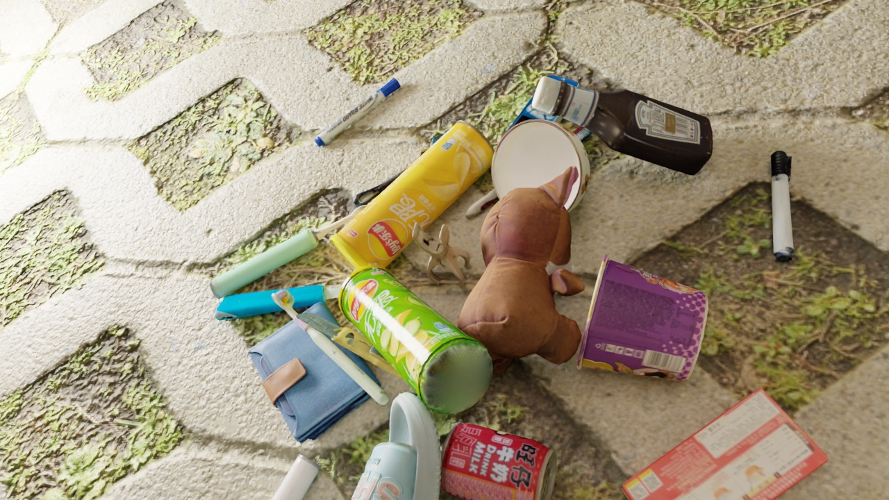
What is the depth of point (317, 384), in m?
0.681
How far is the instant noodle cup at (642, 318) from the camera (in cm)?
59.1
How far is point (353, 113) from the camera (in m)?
0.892
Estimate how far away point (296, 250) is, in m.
0.788
